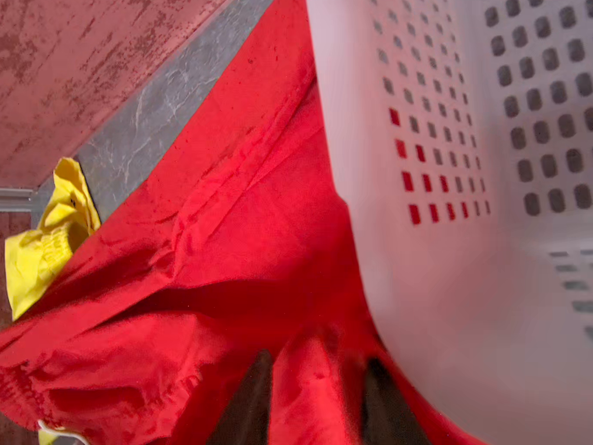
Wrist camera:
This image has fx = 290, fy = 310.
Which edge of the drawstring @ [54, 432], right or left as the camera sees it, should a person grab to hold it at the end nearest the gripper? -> right
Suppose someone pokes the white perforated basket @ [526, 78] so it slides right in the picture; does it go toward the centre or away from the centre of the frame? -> away from the centre
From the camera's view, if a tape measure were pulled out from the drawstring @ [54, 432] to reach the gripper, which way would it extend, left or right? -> right
